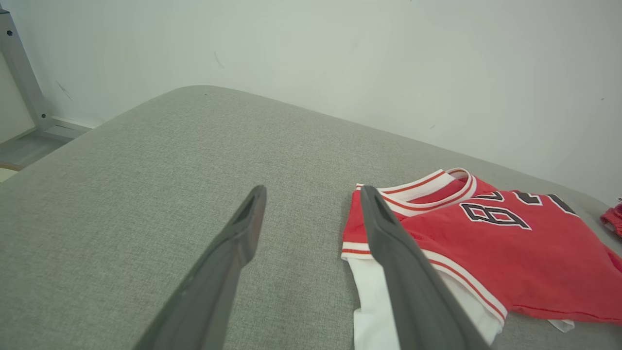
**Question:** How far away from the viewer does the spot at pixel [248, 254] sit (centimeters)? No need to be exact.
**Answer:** 8 centimeters

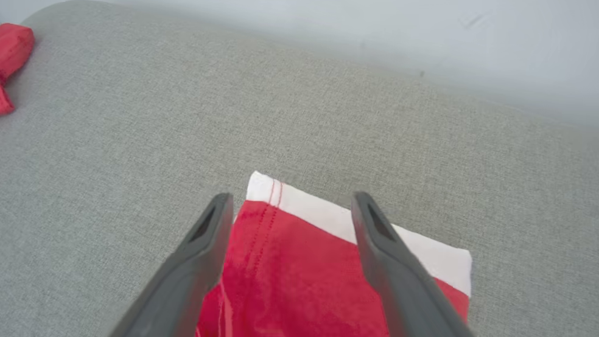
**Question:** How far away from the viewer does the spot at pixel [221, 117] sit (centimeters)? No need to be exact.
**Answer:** 26 centimeters

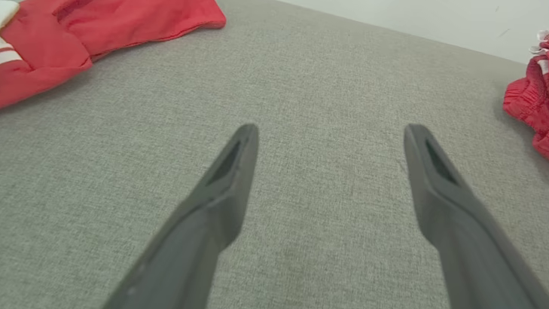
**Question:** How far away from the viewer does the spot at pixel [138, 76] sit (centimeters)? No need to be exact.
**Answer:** 29 centimeters

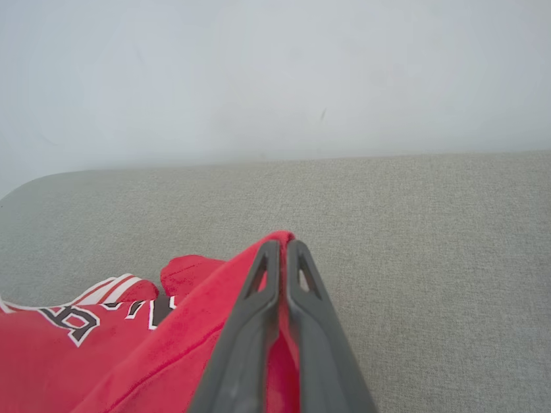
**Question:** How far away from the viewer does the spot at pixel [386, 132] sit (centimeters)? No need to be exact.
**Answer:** 48 centimeters

